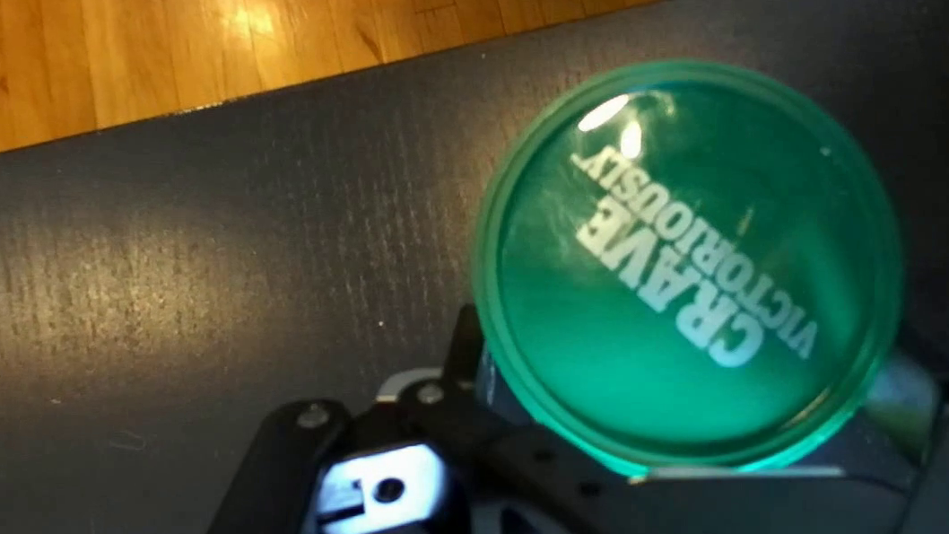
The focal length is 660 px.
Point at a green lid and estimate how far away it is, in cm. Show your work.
Position in the image: (690, 267)
Endpoints: (474, 276), (900, 256)
Span in the image = sqrt((900 - 474)^2 + (276 - 256)^2) = 426 px
Actual span ≈ 8.7 cm
Distance from the camera = focal length * actual span / span in the image = 660 * 8.7 / 426 = 13.5 cm
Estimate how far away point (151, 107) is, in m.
1.133
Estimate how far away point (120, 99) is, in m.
1.136
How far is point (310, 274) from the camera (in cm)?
20.0
